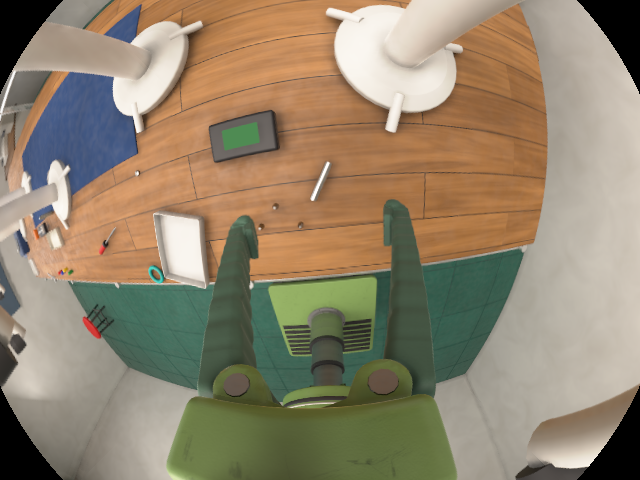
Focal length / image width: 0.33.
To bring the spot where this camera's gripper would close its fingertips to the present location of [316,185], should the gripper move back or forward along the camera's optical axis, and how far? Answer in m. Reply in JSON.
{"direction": "forward", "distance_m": 0.264}

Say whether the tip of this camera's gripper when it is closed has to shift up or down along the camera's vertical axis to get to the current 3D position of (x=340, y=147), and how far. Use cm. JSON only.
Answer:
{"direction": "up", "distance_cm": 20.4}

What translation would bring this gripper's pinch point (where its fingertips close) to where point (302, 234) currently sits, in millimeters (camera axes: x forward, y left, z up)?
(336, 46, -4)

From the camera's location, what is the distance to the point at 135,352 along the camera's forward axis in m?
2.345

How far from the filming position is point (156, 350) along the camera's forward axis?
218.8 centimetres

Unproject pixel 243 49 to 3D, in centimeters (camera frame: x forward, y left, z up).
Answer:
(35.7, 19.4, 48.2)

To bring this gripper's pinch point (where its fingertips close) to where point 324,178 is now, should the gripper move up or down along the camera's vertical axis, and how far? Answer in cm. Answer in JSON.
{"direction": "up", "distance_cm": 12.7}

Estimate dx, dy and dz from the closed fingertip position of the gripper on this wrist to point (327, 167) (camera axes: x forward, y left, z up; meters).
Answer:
(0.244, -0.019, 0.151)

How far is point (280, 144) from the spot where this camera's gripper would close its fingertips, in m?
0.333

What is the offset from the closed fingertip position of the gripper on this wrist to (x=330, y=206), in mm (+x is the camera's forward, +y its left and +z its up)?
(304, -28, 67)

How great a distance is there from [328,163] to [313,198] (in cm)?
9.3

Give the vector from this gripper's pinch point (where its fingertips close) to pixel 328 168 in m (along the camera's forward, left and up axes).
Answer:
(0.245, -0.021, 0.149)

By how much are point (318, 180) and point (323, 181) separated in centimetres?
1.2

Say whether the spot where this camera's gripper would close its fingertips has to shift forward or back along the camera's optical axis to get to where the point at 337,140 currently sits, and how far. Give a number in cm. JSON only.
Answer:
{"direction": "forward", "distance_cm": 23.5}

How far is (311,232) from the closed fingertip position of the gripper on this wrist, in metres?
0.334

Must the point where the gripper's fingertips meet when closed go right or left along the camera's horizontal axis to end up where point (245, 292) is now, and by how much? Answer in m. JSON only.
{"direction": "left", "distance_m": 0.045}

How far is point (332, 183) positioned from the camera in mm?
512

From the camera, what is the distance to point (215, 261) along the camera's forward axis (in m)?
0.607

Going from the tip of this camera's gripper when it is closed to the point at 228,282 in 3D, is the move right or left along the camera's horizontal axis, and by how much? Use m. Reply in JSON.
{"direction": "left", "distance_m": 0.053}
